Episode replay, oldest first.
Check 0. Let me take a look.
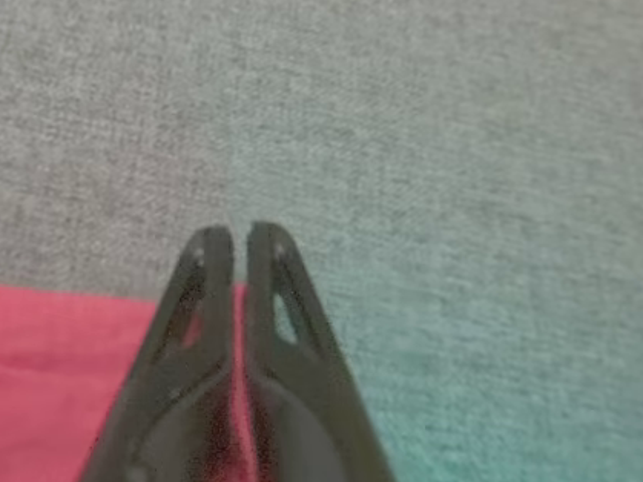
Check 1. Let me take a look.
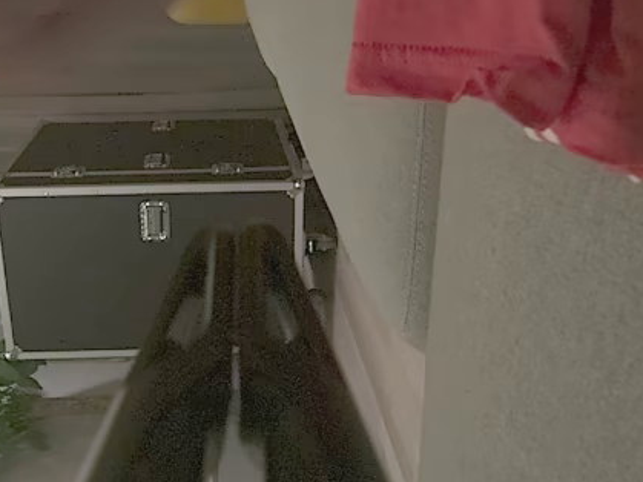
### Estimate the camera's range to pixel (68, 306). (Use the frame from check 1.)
Somewhere near 112.4 inches.

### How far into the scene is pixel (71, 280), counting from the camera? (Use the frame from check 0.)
Somewhere near 4.0 inches.

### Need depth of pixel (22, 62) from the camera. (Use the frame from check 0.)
4.5 inches from the camera.

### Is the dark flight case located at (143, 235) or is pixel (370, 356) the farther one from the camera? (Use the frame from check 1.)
The dark flight case located at (143, 235), by depth.

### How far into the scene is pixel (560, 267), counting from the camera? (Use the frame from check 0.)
5.0 inches or so.

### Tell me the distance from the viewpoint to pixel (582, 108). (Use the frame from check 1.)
Its depth is about 7.0 inches.

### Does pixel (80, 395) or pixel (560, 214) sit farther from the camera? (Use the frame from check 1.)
Pixel (80, 395), by depth.

